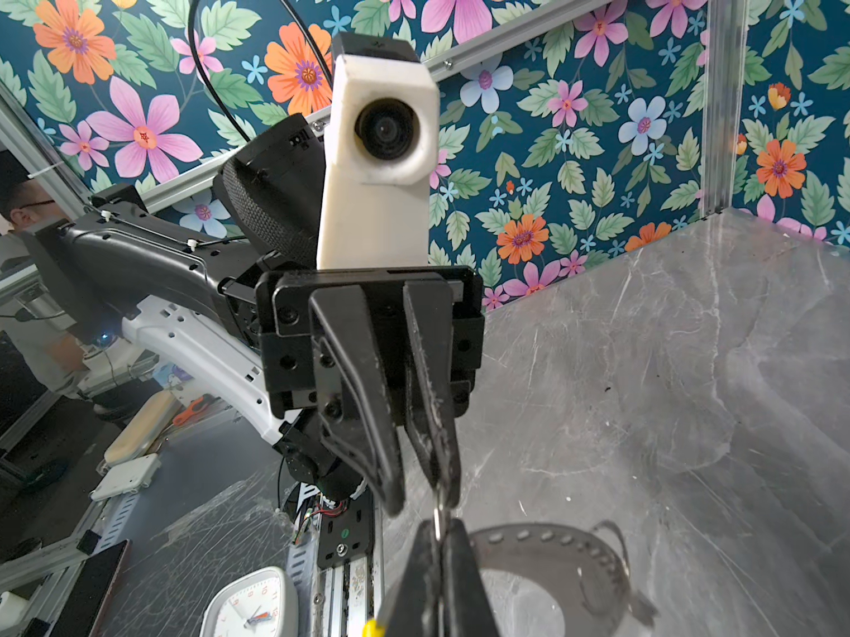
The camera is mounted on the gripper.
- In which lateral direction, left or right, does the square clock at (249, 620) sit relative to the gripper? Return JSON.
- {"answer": "left"}
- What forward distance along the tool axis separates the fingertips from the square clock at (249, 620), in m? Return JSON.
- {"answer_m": 0.161}
